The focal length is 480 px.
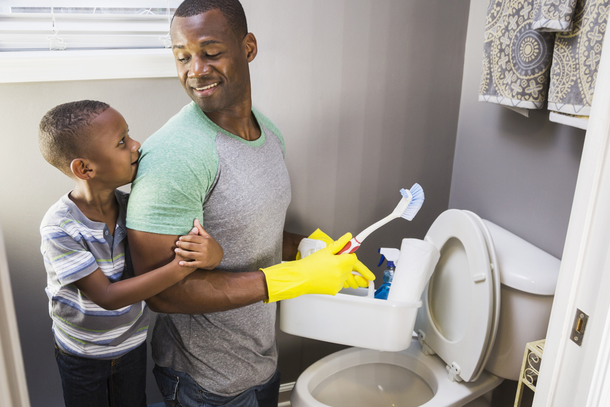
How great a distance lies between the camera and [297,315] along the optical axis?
1249mm

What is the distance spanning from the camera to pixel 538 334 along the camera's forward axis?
3.81 ft

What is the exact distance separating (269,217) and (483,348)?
2.01 ft

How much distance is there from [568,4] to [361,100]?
607mm

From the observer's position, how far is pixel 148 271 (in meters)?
0.91

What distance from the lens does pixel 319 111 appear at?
144 centimetres

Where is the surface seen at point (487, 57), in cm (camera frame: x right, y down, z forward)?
(47, -38, 126)

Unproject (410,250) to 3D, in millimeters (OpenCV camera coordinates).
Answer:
(269, 121, 1241)

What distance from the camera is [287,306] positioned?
1.25 meters

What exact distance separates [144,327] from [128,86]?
62 centimetres

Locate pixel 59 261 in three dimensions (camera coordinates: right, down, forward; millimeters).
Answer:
(-486, 116, 950)

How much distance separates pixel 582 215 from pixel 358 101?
910 millimetres

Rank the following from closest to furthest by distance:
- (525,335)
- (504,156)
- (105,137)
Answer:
(105,137) < (525,335) < (504,156)

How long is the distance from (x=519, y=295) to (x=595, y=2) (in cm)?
65

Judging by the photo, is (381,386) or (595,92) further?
(381,386)

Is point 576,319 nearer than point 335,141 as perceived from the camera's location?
Yes

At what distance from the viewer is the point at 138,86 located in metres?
1.29

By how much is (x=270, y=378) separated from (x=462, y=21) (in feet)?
3.88

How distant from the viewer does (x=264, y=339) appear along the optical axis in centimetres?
117

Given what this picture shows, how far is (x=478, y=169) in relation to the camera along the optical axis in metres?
1.51

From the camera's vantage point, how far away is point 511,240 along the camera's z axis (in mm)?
1283

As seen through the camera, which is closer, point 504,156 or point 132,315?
point 132,315

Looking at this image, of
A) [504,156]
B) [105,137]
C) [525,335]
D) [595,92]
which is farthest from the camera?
[504,156]
